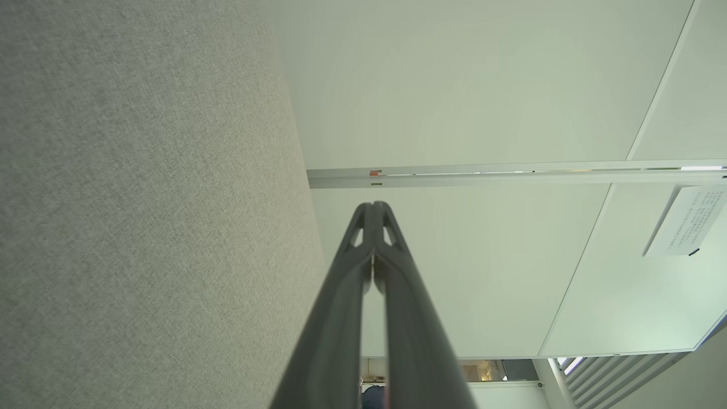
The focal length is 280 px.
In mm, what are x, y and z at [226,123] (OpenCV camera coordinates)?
(-130, -66, 256)

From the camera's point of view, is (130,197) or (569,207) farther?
(569,207)

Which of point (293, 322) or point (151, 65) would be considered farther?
point (293, 322)

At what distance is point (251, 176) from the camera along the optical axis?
0.299 meters

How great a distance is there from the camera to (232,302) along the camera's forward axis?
0.857 ft

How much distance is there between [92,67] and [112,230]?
0.293 ft

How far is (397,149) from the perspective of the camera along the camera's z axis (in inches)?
32.38

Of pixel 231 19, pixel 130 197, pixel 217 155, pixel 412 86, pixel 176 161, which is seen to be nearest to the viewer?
pixel 130 197

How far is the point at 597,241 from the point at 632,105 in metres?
0.503

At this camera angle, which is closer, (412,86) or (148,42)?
(148,42)

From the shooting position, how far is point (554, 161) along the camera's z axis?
808mm

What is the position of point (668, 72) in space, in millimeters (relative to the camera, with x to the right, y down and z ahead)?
(768, -305, 656)

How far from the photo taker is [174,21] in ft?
0.638

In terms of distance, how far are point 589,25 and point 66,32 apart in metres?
0.883

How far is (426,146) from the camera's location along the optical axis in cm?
81.3

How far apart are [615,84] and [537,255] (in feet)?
2.018

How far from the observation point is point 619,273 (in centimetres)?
105.3

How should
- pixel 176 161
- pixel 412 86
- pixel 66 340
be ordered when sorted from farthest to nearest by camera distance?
pixel 412 86
pixel 176 161
pixel 66 340

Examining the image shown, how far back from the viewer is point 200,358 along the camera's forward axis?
22.1 centimetres

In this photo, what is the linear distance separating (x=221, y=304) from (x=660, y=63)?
1.040 meters

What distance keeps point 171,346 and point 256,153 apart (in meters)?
0.197

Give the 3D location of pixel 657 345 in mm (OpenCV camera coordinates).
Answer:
(1407, 735, 1238)

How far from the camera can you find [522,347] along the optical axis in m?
1.352
